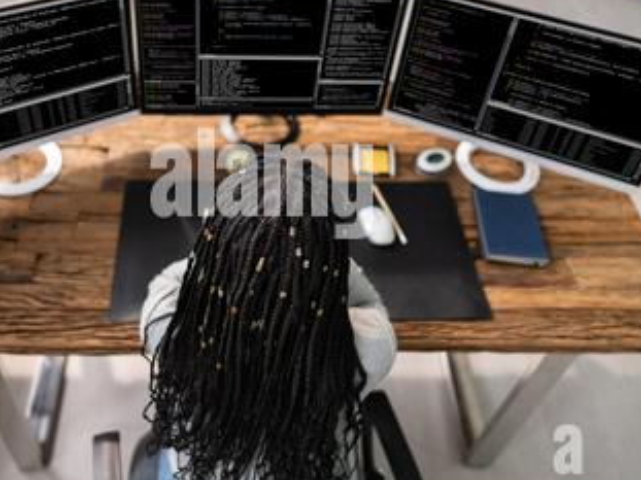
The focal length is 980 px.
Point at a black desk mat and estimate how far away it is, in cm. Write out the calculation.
Pixel: (388, 268)
Endpoints: (120, 248), (470, 260)
Size in pixels = sqrt((470 - 120)**2 + (260 - 248)**2) = 350 px
True size ~ 72.5 cm
Depth = focal length * true size / size in pixels = 980 * 72.5 / 350 = 203.0 cm
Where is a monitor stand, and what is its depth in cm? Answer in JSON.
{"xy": [21, 184], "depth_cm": 212.7}
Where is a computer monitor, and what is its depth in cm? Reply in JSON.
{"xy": [543, 85], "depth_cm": 200.1}
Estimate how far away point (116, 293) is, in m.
1.958
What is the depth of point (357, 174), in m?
2.196
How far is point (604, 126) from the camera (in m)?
2.008
